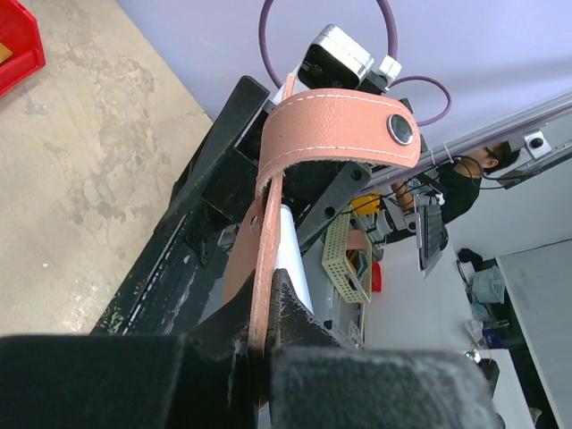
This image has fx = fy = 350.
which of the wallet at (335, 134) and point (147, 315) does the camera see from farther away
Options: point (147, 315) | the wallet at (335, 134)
point (147, 315)
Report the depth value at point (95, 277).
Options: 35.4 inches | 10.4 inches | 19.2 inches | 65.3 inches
19.2 inches
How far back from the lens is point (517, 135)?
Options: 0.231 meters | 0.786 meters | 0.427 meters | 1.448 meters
0.786 meters
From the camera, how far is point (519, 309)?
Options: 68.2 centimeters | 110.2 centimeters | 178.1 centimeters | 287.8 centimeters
287.8 centimeters
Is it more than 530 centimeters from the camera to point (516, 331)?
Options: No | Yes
No
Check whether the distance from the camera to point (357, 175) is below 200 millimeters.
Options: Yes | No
No
